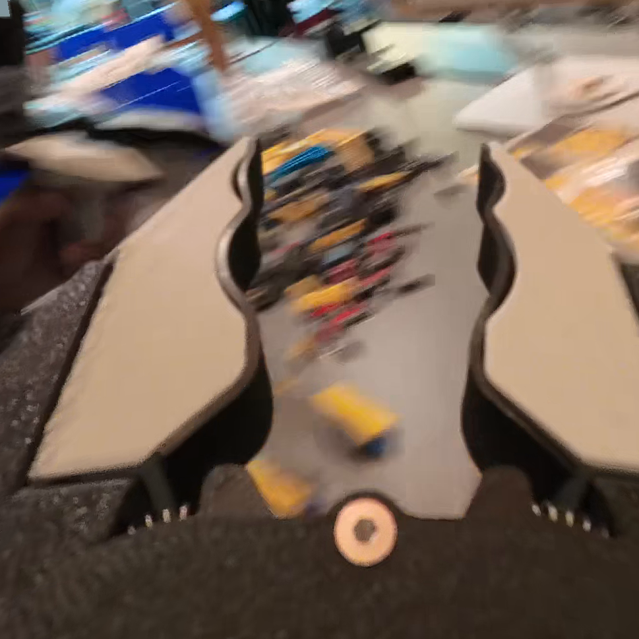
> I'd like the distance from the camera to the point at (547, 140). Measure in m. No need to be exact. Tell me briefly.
Along the camera's viewing axis, the point at (547, 140) is 0.42 m out.
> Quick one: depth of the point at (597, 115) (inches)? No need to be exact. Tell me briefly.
The point at (597, 115) is at a depth of 17 in.
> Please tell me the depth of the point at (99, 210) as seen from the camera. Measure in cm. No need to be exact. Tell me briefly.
Looking through the camera, the point at (99, 210) is about 30 cm away.
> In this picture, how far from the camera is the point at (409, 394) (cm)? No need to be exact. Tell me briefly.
Along the camera's viewing axis, the point at (409, 394) is 29 cm out.
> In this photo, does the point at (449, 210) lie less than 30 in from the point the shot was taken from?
yes
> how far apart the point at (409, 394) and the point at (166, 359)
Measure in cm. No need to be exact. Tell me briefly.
The real-world distance between the point at (409, 394) and the point at (166, 359) is approximately 23 cm.
